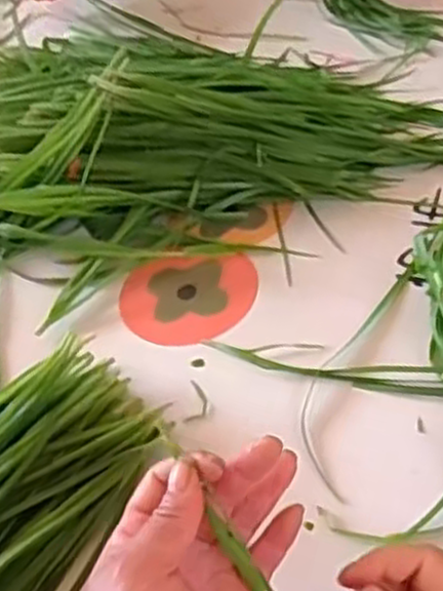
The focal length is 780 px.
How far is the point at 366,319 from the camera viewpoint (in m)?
0.508

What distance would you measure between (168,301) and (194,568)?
24.9 centimetres

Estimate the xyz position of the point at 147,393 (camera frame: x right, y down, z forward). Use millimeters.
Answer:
(-46, 61, 485)

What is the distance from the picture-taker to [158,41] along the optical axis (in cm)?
76.9

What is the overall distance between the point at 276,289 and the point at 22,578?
249 mm

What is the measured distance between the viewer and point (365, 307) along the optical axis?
515 mm

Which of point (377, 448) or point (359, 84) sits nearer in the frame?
point (377, 448)

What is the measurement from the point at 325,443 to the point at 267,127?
9.96 inches

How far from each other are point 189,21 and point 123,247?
1.063ft

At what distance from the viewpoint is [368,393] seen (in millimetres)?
463

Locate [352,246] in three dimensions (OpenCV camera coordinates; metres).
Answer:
(0.094, -0.034, 0.557)

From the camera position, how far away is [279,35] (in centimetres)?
76.1

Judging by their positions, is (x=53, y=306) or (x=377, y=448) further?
(x=53, y=306)

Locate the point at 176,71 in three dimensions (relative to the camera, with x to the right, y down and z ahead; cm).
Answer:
(-3.3, -17.3, 64.2)

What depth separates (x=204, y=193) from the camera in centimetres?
58.5

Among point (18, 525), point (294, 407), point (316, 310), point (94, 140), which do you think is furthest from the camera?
point (94, 140)

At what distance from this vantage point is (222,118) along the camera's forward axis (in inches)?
23.30

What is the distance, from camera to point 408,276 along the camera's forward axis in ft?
1.724

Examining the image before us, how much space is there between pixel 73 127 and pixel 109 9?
0.281m

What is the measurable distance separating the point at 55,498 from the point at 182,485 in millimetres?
135

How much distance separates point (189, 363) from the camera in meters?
0.503

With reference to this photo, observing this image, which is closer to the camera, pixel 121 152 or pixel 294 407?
pixel 294 407

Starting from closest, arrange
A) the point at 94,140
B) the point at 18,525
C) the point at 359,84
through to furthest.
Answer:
the point at 18,525, the point at 94,140, the point at 359,84
